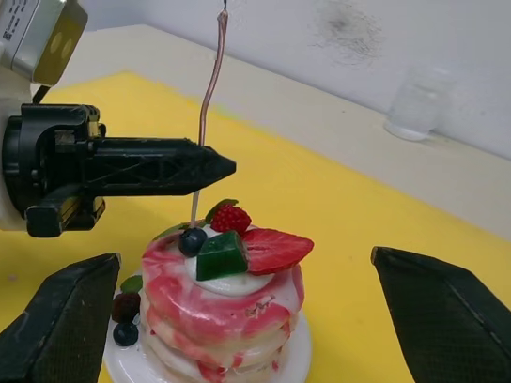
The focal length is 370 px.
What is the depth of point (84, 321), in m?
0.077
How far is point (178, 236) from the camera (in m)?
0.180
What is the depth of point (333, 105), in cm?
62.6
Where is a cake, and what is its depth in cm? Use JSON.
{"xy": [222, 293], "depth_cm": 16.2}
